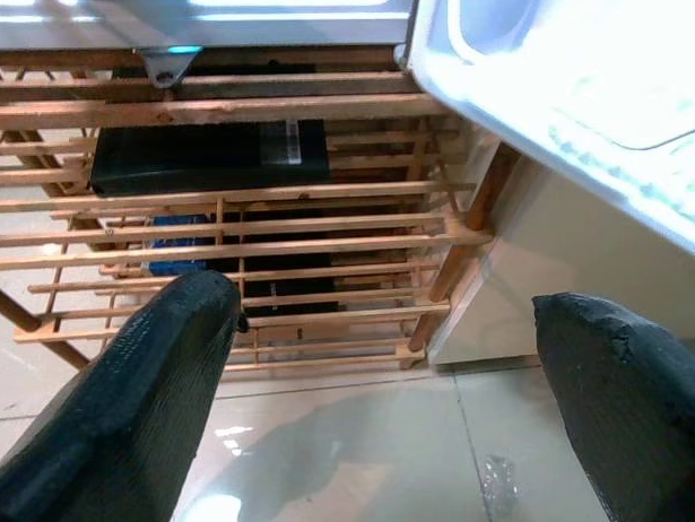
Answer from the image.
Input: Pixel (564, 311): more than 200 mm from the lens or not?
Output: No.
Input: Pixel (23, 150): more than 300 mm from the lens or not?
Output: Yes.
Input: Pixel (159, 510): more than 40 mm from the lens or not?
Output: Yes.
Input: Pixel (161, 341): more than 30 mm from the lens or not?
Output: Yes.
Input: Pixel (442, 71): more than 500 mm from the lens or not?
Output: No.
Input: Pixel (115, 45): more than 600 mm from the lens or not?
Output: No.
